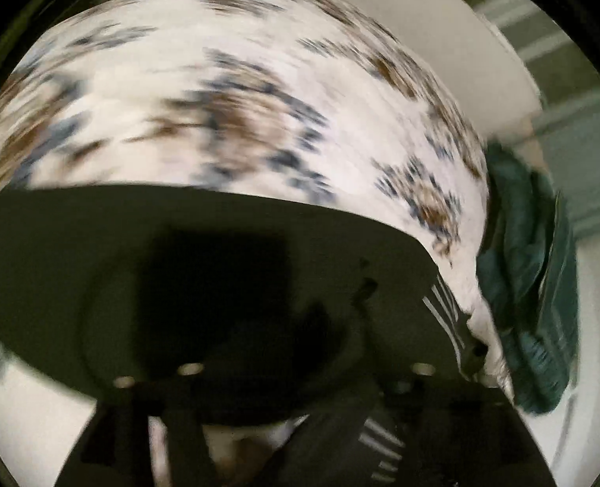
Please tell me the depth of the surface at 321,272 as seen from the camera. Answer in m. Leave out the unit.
0.197

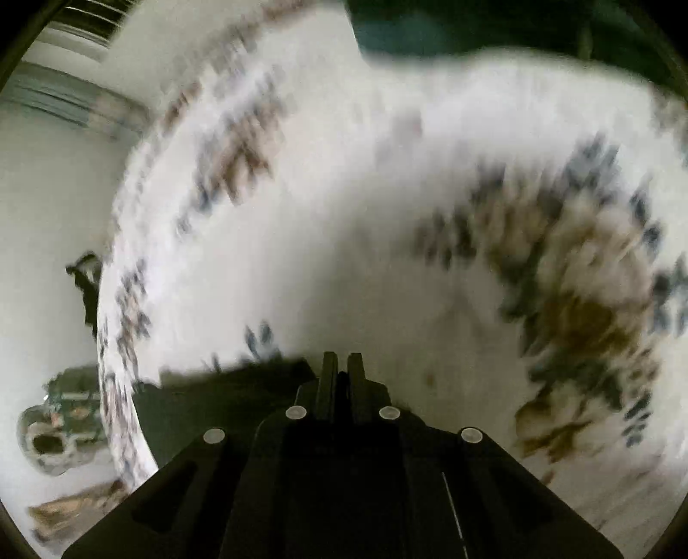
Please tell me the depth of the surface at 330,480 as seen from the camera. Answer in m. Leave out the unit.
0.058

